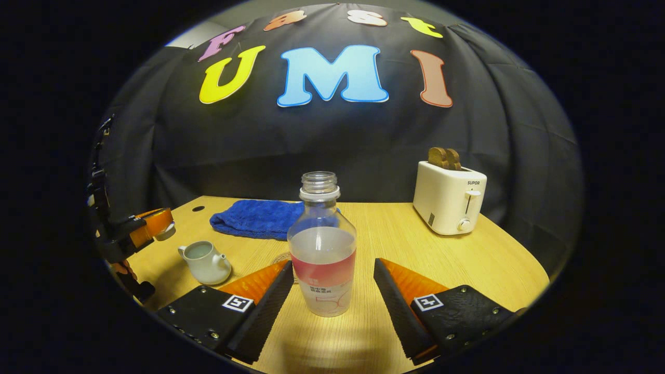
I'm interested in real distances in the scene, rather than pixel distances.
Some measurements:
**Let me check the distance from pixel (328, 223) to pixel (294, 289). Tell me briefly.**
About 16.9 centimetres apart.

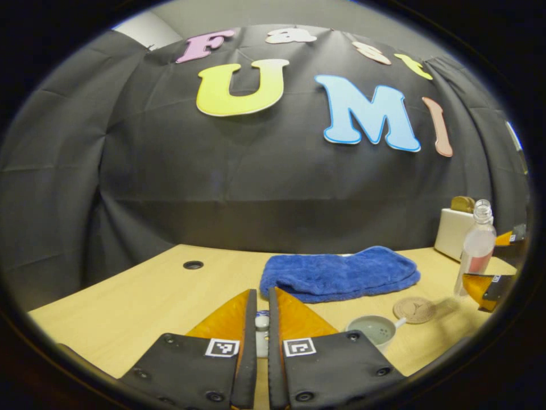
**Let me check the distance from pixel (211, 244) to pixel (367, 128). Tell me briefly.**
About 69.3 centimetres apart.

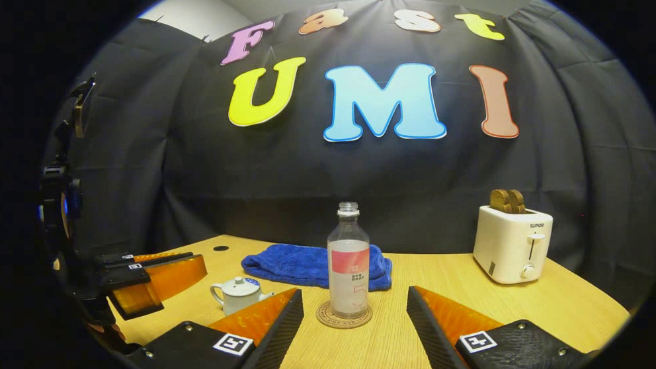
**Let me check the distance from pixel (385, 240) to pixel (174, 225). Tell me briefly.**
About 84.6 centimetres apart.

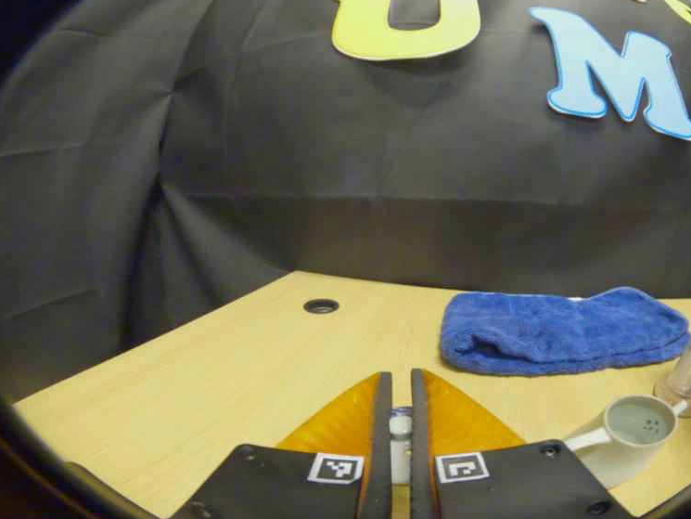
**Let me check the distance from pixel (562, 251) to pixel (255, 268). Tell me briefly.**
About 67.4 centimetres apart.

